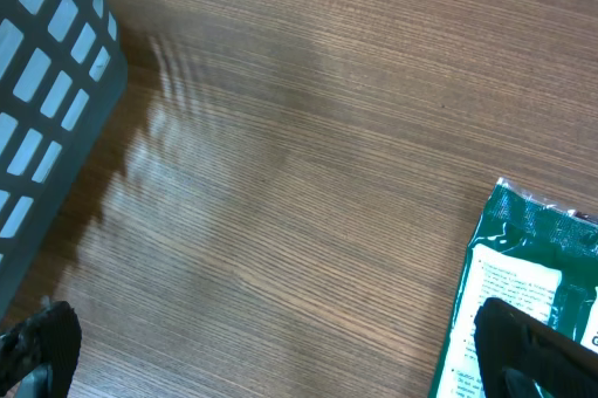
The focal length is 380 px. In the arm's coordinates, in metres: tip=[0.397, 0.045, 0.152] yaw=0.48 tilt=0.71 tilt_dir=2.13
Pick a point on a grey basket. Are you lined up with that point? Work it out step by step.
Grey basket: pixel (15, 63)
Spot straight below the gripper: (293, 300)
Error right in the picture ~ -0.131 m
Error up in the picture ~ 0.110 m
Picture right, in the arm's axes = (cos(yaw), sin(yaw)) = (cos(0.48), sin(0.48)) = (0.887, 0.462)
Picture up, in the arm's axes = (-sin(yaw), cos(yaw)) = (-0.462, 0.887)
Move = error right * picture right + error up * picture up = -0.131 * (0.887, 0.462) + 0.110 * (-0.462, 0.887) = (-0.167, 0.037) m
Target = tip + move = (0.397, 0.045) + (-0.167, 0.037) = (0.230, 0.082) m
Length of the move = sqrt((-0.167)**2 + 0.037**2) = 0.171 m
Lined up (within 0.02 m)? 0.171 >= 0.02, so no
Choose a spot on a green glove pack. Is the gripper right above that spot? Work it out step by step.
Green glove pack: pixel (554, 261)
Spot straight below the gripper: (293, 300)
Error right in the picture ~ 0.163 m
Error up in the picture ~ 0.025 m
Picture right, in the arm's axes = (cos(yaw), sin(yaw)) = (cos(0.48), sin(0.48)) = (0.887, 0.462)
Picture up, in the arm's axes = (-sin(yaw), cos(yaw)) = (-0.462, 0.887)
Move = error right * picture right + error up * picture up = 0.163 * (0.887, 0.462) + 0.025 * (-0.462, 0.887) = (0.133, 0.097) m
Target = tip + move = (0.397, 0.045) + (0.133, 0.097) = (0.530, 0.142) m
Length of the move = sqrt(0.133**2 + 0.097**2) = 0.165 m
Lined up (within 0.02 m)? 0.165 >= 0.02, so no
